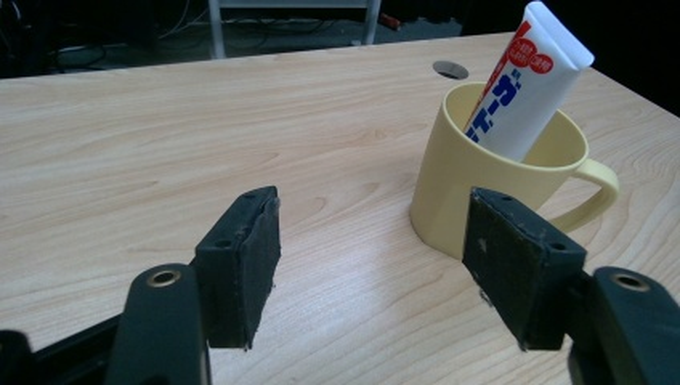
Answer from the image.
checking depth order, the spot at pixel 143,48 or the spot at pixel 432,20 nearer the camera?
The spot at pixel 143,48.
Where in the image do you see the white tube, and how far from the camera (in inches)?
526,79, 6.3 inches
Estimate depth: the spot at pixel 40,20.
About 51.3 inches.
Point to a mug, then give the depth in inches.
449,177, 8.3 inches
